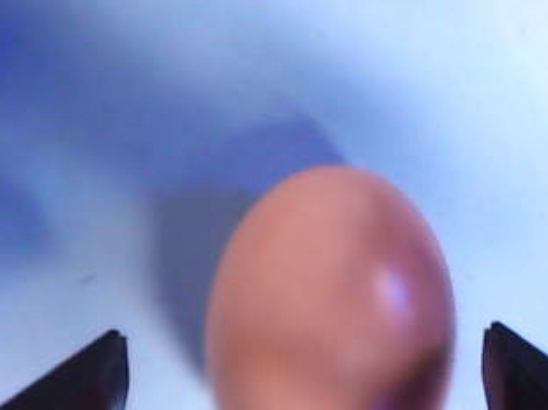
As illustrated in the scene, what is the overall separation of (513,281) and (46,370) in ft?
0.323

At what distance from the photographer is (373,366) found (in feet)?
0.442

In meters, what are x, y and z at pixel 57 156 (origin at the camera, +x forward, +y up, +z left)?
(0.165, 0.010, 0.044)

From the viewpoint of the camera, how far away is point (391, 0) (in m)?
0.168

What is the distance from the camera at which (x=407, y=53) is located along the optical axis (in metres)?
0.168

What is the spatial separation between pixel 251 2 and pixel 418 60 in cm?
3.7

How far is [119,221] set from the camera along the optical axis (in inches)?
6.62

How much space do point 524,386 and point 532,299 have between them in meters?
0.070

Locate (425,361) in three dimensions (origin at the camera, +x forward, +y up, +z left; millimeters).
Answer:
(140, -27, -26)

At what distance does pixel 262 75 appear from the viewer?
0.168 m

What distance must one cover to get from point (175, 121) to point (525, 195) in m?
0.076

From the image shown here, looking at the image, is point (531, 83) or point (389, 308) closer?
point (389, 308)

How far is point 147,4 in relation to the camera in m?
0.168

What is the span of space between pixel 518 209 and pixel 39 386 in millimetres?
106

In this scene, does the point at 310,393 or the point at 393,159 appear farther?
the point at 393,159

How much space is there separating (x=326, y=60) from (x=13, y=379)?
91 millimetres

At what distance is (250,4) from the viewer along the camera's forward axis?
0.168m

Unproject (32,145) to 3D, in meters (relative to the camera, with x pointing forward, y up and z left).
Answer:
(0.164, 0.012, 0.048)

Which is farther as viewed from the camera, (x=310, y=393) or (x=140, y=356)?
(x=140, y=356)

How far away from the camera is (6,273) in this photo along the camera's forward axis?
0.542 ft

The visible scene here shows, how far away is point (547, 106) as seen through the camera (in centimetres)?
17.0
